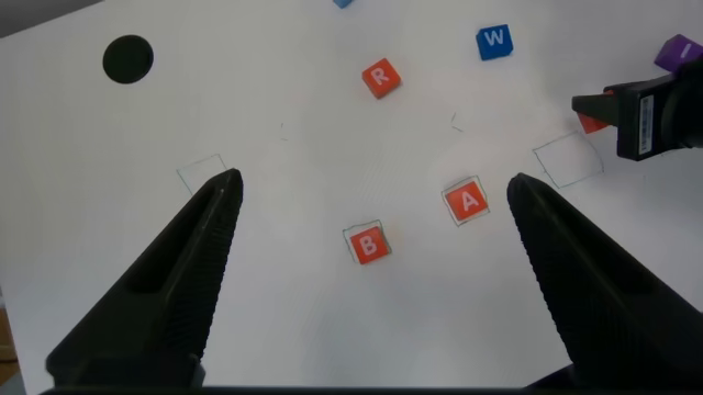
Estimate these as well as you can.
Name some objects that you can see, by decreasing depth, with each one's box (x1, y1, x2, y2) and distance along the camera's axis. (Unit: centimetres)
1. black round disc: [103, 35, 154, 84], 39.9 cm
2. blue letter cube: [477, 24, 513, 60], 37.0 cm
3. purple letter cube: [655, 34, 703, 72], 36.2 cm

